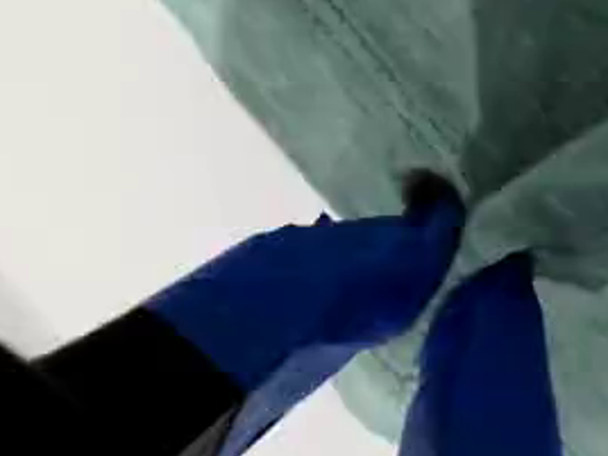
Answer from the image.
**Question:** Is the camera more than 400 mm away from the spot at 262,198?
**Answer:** No.

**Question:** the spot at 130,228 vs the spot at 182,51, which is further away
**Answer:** spot at 130,228

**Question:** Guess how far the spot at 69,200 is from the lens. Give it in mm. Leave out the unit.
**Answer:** 206

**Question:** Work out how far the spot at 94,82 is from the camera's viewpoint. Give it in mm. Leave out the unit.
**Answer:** 187

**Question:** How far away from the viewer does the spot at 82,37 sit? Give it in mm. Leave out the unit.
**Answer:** 183

